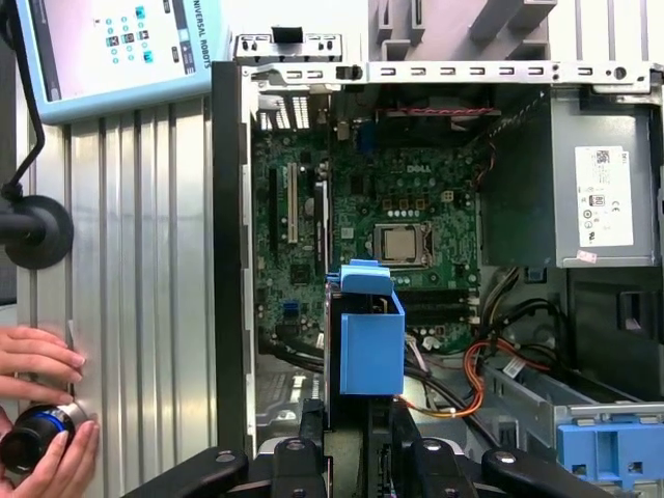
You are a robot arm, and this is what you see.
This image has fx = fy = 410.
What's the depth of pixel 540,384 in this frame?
approx. 41.0 cm
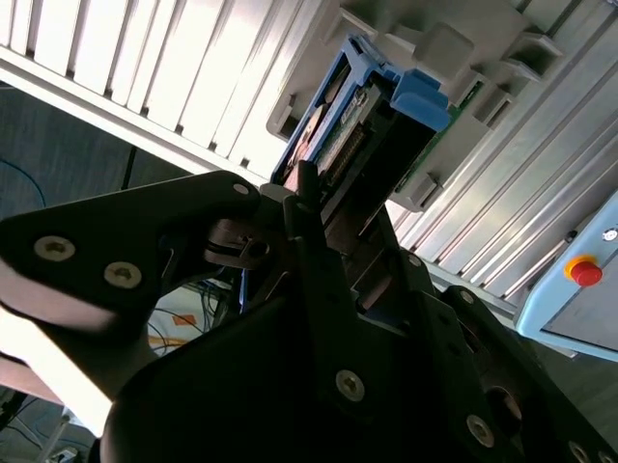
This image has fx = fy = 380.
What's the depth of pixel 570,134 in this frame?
approx. 40.9 cm
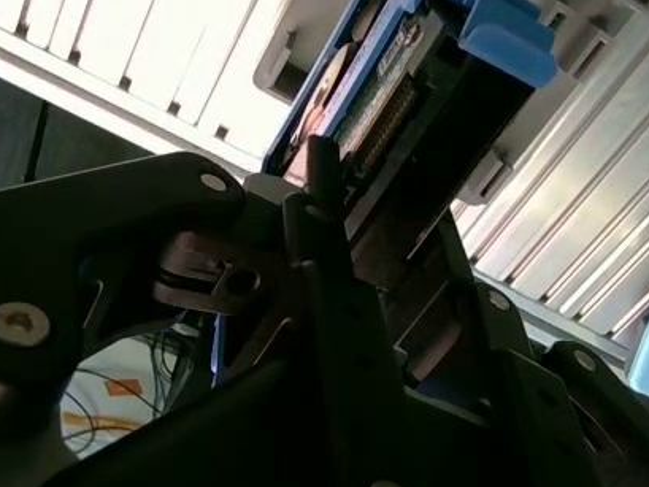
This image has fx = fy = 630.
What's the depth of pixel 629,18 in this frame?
approx. 42.9 cm
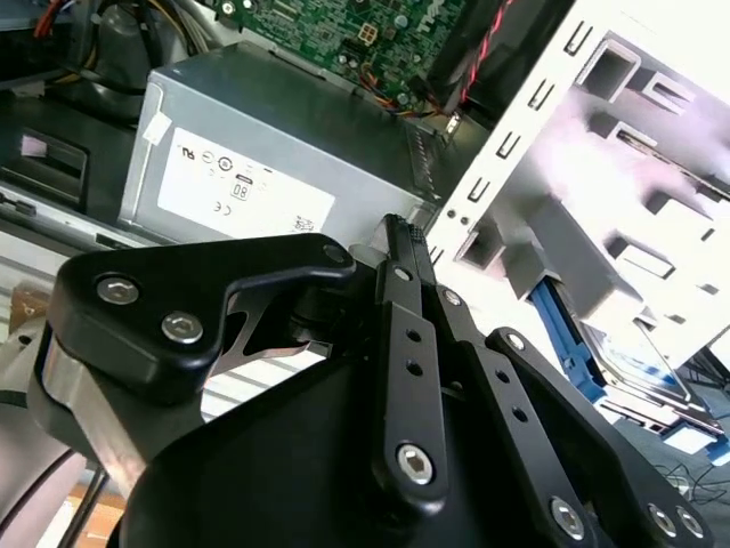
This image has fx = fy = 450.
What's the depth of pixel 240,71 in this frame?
approx. 24.7 cm
